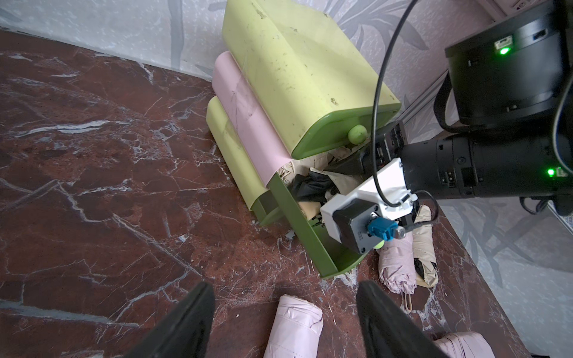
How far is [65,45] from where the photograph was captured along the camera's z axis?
1.188ft

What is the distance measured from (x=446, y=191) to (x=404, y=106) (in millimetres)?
740

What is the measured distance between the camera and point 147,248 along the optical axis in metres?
0.261

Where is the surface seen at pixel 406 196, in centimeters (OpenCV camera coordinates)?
(11.2, 1.6, 18.5)

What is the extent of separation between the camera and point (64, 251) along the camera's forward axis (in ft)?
0.745

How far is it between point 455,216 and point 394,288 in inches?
18.63

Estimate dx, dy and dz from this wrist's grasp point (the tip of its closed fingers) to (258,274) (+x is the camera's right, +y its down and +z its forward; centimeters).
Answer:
(-4.1, 8.6, 20.8)

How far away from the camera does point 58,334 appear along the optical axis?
196mm

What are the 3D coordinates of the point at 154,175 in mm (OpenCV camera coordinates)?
(-204, -4, 313)

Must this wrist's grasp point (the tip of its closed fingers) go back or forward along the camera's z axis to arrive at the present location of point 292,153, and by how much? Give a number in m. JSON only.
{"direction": "forward", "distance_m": 0.123}

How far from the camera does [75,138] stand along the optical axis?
11.48 inches

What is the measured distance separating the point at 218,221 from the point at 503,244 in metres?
0.773

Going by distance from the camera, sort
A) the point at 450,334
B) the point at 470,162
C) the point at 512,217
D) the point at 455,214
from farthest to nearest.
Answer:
1. the point at 455,214
2. the point at 512,217
3. the point at 450,334
4. the point at 470,162

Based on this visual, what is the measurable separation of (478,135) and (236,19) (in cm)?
26.5

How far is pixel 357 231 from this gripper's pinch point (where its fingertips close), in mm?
80

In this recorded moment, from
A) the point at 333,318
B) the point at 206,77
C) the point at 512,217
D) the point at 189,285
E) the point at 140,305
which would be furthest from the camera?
the point at 512,217

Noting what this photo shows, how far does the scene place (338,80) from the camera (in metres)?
0.226

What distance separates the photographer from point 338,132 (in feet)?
0.778

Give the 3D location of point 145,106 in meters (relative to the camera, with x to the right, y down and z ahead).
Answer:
(-0.258, -0.123, 0.369)

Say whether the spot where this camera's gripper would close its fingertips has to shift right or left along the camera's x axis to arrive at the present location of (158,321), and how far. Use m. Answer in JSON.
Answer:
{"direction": "left", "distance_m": 0.147}

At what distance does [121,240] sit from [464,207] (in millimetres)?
880

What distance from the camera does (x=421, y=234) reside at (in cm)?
44.3

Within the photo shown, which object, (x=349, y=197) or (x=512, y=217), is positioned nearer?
(x=349, y=197)

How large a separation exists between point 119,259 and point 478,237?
0.881m

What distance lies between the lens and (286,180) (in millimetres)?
262

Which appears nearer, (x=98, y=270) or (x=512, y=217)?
(x=98, y=270)
